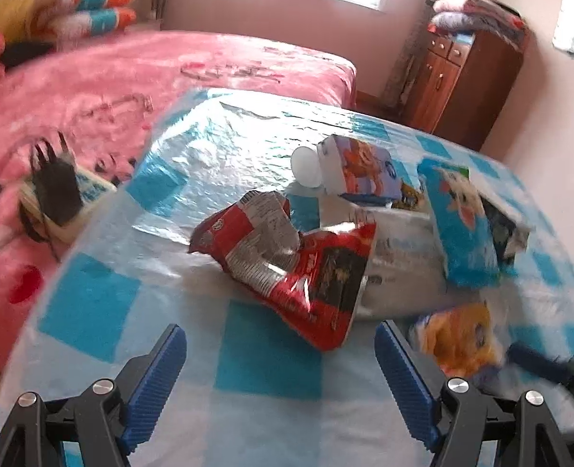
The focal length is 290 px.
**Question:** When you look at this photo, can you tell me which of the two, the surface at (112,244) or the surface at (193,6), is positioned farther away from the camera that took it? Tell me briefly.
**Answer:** The surface at (193,6) sits farther back.

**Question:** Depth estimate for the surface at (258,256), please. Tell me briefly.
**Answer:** Around 17.2 cm.

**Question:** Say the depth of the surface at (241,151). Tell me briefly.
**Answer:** Depth: 28.8 cm.

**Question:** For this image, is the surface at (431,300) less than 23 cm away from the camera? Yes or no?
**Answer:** Yes

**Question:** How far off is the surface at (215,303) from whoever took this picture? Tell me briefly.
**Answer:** About 16.7 cm.

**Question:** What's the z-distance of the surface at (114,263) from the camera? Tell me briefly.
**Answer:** Somewhere near 16.2 cm.

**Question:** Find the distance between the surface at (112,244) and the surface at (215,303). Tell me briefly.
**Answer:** It comes to 7.9 cm.

